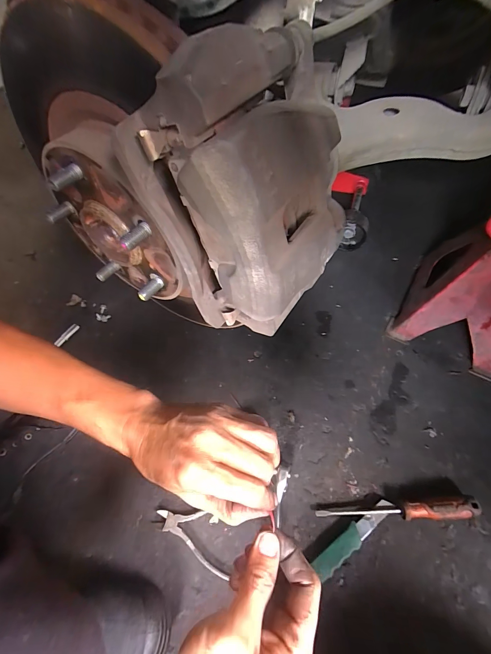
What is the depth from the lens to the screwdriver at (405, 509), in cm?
45.1
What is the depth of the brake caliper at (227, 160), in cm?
22.4
